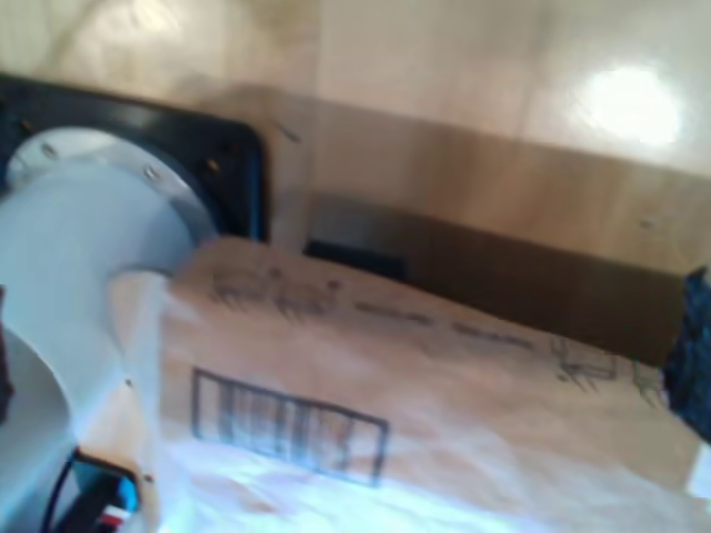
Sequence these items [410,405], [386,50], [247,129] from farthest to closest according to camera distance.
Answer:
[247,129] → [386,50] → [410,405]

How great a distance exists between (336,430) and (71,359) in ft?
0.354

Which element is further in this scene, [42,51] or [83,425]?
[42,51]

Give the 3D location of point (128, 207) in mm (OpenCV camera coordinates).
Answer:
(-104, -30, 314)

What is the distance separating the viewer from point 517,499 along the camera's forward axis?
0.236 meters

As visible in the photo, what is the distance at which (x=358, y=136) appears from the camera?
11.35 inches

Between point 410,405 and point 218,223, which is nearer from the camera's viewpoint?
point 410,405

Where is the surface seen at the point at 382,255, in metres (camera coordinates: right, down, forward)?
(0.014, -0.007, 0.319)

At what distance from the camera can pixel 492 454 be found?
0.231 m

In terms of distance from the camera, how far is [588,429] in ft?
0.719

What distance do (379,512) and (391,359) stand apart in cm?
7.2

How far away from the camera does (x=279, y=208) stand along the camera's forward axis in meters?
0.322

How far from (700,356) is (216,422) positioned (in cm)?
17.7

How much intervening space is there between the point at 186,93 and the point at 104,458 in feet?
0.987

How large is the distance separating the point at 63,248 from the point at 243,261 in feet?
0.280

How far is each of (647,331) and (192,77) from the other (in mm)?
228

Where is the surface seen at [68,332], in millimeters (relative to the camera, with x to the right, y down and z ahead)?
(-111, 24, 267)

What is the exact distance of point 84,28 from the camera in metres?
0.299

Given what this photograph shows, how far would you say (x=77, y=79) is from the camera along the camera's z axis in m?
0.316

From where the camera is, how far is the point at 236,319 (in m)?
0.238

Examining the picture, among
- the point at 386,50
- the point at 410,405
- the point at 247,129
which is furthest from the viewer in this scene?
the point at 247,129

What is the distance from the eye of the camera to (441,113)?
0.271 meters

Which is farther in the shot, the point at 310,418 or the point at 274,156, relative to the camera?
the point at 274,156
